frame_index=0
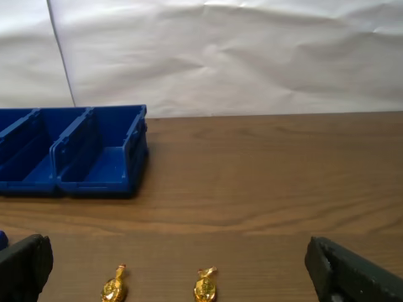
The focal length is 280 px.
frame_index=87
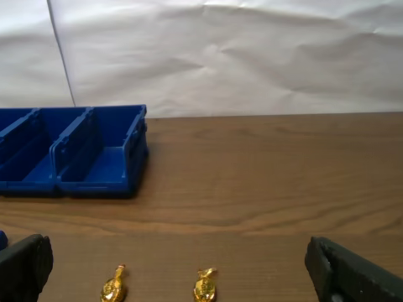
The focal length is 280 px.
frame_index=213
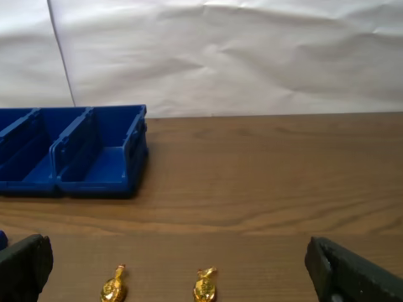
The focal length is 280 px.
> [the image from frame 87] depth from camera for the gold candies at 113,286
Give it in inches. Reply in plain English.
The z-distance from the camera to the gold candies at 113,286 is 9.8 inches.
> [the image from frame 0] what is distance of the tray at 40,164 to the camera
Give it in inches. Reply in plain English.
Looking through the camera, the tray at 40,164 is about 17.7 inches away.
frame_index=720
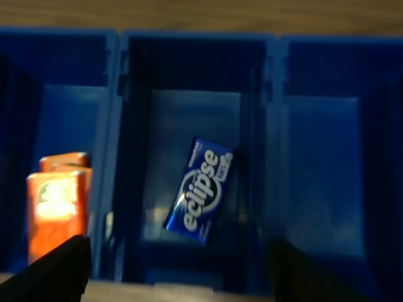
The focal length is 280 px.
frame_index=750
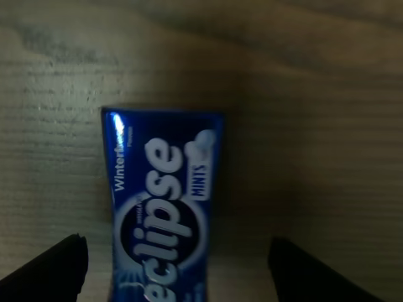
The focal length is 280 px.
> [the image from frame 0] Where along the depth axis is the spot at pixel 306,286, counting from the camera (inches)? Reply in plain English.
From the lens, the spot at pixel 306,286 is about 10.5 inches away.
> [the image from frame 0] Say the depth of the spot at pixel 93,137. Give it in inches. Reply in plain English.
The spot at pixel 93,137 is at a depth of 17.7 inches.
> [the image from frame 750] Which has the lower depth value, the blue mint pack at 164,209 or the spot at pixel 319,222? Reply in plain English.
Comparing the blue mint pack at 164,209 with the spot at pixel 319,222, the nearer to the camera is the blue mint pack at 164,209.
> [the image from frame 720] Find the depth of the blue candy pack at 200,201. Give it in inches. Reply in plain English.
The distance from the camera to the blue candy pack at 200,201 comes out to 8.2 inches.
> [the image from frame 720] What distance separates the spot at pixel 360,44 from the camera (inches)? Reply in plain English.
The distance between the lens and the spot at pixel 360,44 is 7.0 inches.
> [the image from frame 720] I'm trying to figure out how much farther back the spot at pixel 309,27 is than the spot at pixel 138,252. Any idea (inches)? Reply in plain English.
The depth offset of the spot at pixel 309,27 relative to the spot at pixel 138,252 is 2.2 inches.
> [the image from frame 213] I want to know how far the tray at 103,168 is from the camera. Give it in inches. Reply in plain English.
The tray at 103,168 has a depth from the camera of 17.2 inches.
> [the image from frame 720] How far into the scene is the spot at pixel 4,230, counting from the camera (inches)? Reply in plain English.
The distance from the camera to the spot at pixel 4,230 comes out to 7.3 inches.
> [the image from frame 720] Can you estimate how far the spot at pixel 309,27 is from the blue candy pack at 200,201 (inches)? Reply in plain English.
The blue candy pack at 200,201 and the spot at pixel 309,27 are 7.8 inches apart.
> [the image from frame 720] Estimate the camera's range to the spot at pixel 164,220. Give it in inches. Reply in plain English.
The spot at pixel 164,220 sits 9.0 inches from the camera.
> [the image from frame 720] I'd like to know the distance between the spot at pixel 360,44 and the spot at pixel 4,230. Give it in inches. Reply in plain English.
distance from the spot at pixel 360,44 to the spot at pixel 4,230 is roughly 10.7 inches
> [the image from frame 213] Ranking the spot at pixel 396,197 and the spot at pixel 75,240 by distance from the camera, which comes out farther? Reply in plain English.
Between the spot at pixel 396,197 and the spot at pixel 75,240, the one lying at greater depth is the spot at pixel 396,197.
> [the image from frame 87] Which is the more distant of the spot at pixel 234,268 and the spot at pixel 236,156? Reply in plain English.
Comparing the spot at pixel 234,268 with the spot at pixel 236,156, the object at greater depth is the spot at pixel 236,156.
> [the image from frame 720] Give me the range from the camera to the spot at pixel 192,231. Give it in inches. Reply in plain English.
The range from the camera to the spot at pixel 192,231 is 8.1 inches.
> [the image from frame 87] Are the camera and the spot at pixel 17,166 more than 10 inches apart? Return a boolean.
True
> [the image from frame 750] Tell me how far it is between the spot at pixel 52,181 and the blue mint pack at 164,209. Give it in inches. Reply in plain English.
The spot at pixel 52,181 and the blue mint pack at 164,209 sit about 2.1 inches from each other.
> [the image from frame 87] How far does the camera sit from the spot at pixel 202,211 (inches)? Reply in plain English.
The spot at pixel 202,211 has a depth from the camera of 14.0 inches.
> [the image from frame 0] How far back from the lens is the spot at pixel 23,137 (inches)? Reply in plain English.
Measured from the camera, the spot at pixel 23,137 is 16.3 inches away.
